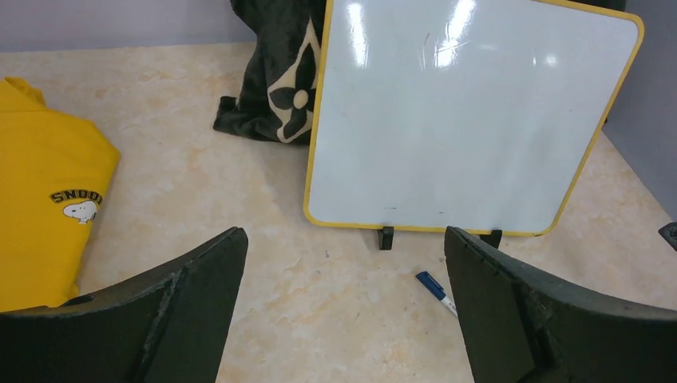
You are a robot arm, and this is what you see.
Q: Should the jaws be shifted right to match up with the blank whiteboard at <469, 85>?
a) No
b) Yes
A: b
Q: how much do we shift the wrist sideways to center the fingers on the marker at <424, 277>
a) 4.0 inches right
b) 4.0 inches left
A: a
Q: What depth would a depth sensor at the camera report for the blank whiteboard at <469, 85>?
a) 14.5 inches
b) 28.5 inches
A: a
Q: remaining end effector advance to the marker at <424, 277>?
a) 4.6 inches
b) 1.9 inches
c) 2.9 inches
A: a
